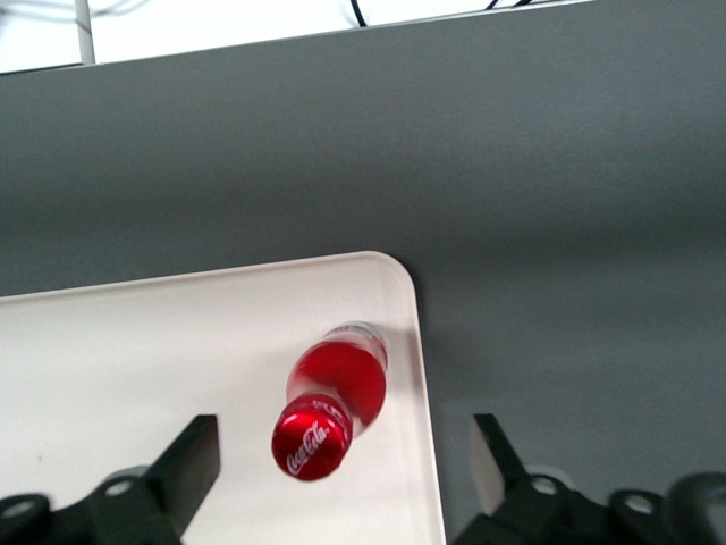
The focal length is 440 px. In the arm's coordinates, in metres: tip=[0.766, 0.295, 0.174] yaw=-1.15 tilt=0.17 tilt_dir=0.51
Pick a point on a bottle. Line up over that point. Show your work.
Bottle: at (336, 380)
Going straight down, the gripper lands at: (341, 421)
Offset right in the image ≈ -0.005 m
Offset up in the image ≈ 0.007 m
Image right, in the arm's axes = (cos(yaw), sin(yaw)) = (cos(-1.15), sin(-1.15)) = (0.408, -0.913)
Image up, in the arm's axes = (-sin(yaw), cos(yaw)) = (0.913, 0.408)
Move = offset right × image right + offset up × image up = -0.005 × (0.408, -0.913) + 0.007 × (0.913, 0.408) = (0.004, 0.007) m
Target = tip + move = (0.766, 0.295) + (0.004, 0.007) = (0.770, 0.302) m
Distance to move = √(0.004² + 0.007²) = 0.008 m
Already lined up (within 0.02 m)? 0.008 < 0.02, so yes
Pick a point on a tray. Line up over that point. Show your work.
Tray: at (109, 368)
Going straight down, the gripper lands at: (341, 421)
Offset right in the image ≈ -0.197 m
Offset up in the image ≈ -0.010 m (measured in the arm's xy plane; from this camera angle, the point appears above the landing spot)
Image right, in the arm's axes = (cos(yaw), sin(yaw)) = (cos(-1.15), sin(-1.15)) = (0.408, -0.913)
Image up, in the arm's axes = (-sin(yaw), cos(yaw)) = (0.913, 0.408)
Move = offset right × image right + offset up × image up = -0.197 × (0.408, -0.913) + (-0.010) × (0.913, 0.408) = (-0.090, 0.176) m
Target = tip + move = (0.766, 0.295) + (-0.090, 0.176) = (0.676, 0.471) m
Distance to move = √((-0.090)² + 0.176²) = 0.198 m
Already lined up (within 0.02 m)? 0.198 ≥ 0.02, so no
